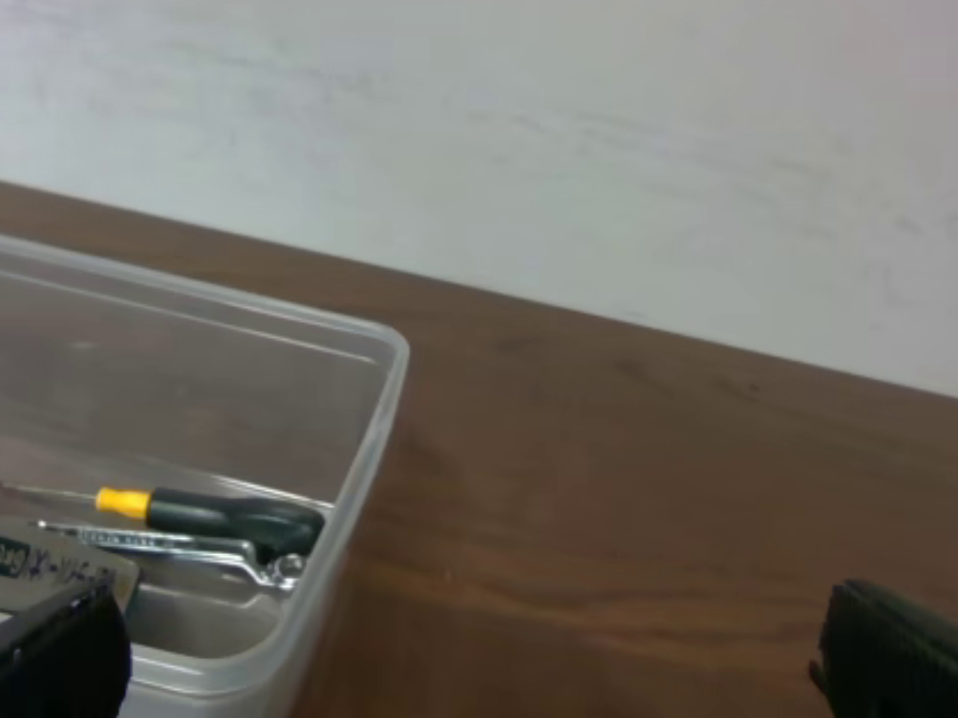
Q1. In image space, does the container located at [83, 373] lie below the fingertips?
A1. No.

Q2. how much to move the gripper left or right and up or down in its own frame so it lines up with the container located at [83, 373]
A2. The gripper should go 178 mm to the left and 74 mm down.

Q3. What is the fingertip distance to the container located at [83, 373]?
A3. I estimate 310 mm.

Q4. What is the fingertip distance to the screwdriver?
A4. I estimate 243 mm.

